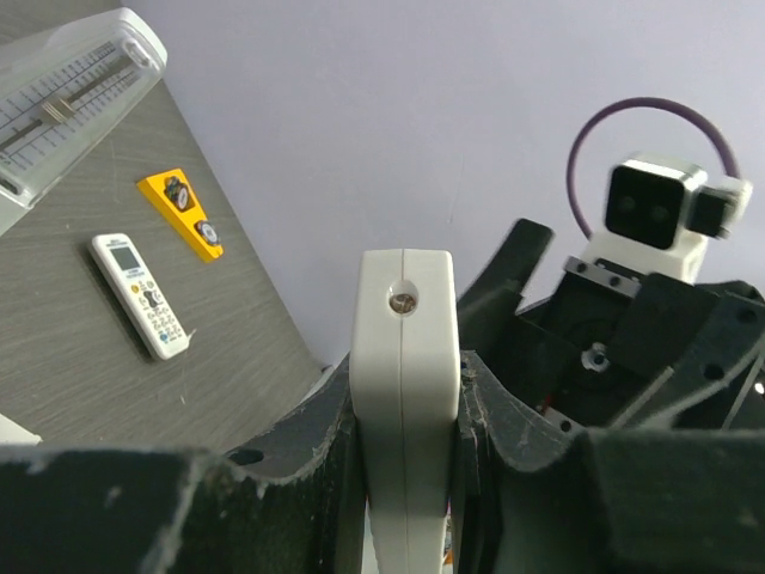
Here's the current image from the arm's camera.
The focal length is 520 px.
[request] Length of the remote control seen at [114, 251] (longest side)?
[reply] 13.1 cm
